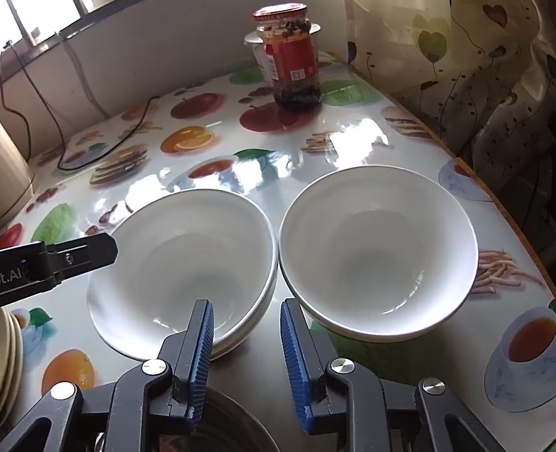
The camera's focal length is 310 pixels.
How far away from the viewer does pixel <392, 91> sit? Answer: 0.46 m
Is pixel <160, 62> farther from the camera than pixel <369, 123>? Answer: yes
In this image, which is closer: pixel <434, 270> or pixel <19, 223>? Answer: pixel <434, 270>
Okay, how far behind pixel <264, 231> does pixel <109, 153> sit? Answer: 0.26 m
Taking depth into account, what's the distance between pixel <264, 231> and pixel <434, 270>? Answer: 0.10 m
Please determine how far apart pixel <19, 223> and pixel <109, 153> are. Answer: 0.19 m
